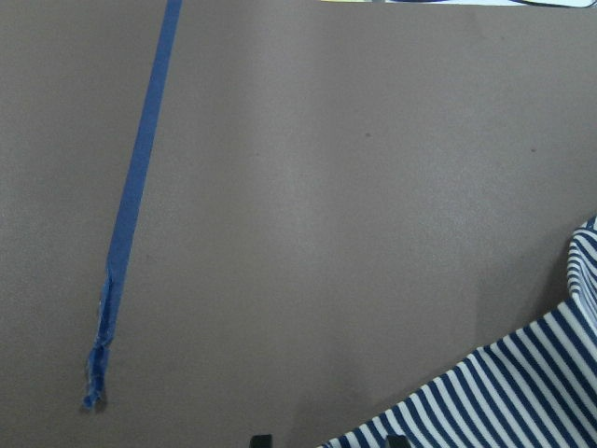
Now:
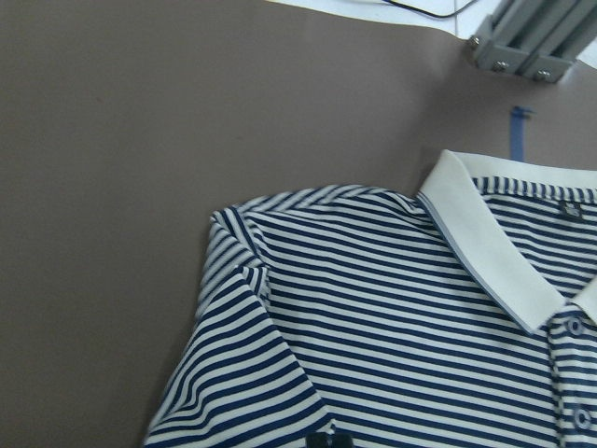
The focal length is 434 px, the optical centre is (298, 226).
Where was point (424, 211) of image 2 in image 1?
out of view
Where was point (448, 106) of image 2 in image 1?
out of view
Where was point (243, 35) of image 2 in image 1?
[481, 47]
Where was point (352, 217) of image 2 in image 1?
out of view
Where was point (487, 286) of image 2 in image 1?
out of view
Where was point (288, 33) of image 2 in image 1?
[524, 36]
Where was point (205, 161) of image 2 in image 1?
[513, 182]
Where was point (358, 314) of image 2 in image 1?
out of view
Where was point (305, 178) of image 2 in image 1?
out of view
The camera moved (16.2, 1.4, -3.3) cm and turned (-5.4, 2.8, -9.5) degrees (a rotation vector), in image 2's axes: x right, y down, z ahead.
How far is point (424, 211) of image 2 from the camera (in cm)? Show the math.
In image 1: out of view, so can't triangulate
Depth by eye ~ 26.0 cm
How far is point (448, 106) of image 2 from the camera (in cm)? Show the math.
In image 1: out of view, so can't triangulate
Depth by eye ~ 30.7 cm
